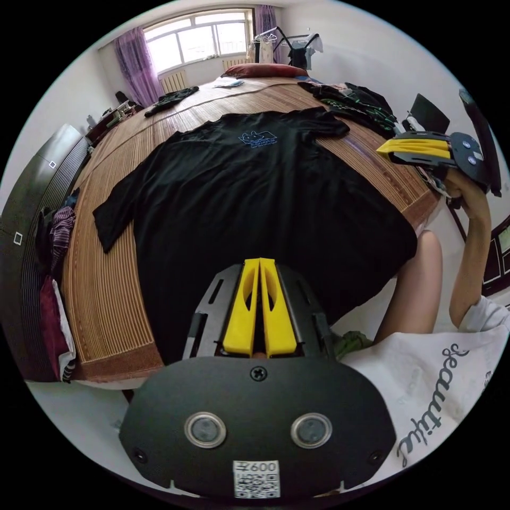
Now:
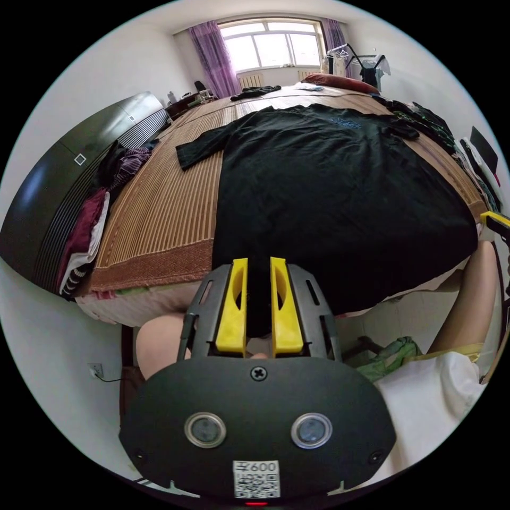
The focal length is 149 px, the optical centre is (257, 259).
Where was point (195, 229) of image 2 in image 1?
[140, 333]
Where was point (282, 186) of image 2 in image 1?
[190, 281]
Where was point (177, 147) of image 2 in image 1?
[93, 213]
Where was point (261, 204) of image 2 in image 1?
[178, 307]
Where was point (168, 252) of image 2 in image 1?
[131, 352]
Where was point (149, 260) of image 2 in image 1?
[121, 358]
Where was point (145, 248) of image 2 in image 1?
[113, 348]
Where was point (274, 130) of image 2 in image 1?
[177, 183]
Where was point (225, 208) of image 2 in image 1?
[153, 314]
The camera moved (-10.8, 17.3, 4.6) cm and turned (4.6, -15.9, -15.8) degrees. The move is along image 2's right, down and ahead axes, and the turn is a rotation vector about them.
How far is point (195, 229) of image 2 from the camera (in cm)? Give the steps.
Same point in image 1: (140, 333)
Lens distortion: too large to triangulate
Depth by eye ≈ 25.6 cm
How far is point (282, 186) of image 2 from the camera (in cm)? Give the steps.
Same point in image 1: (190, 281)
Lens distortion: too large to triangulate
Depth by eye ≈ 25.2 cm
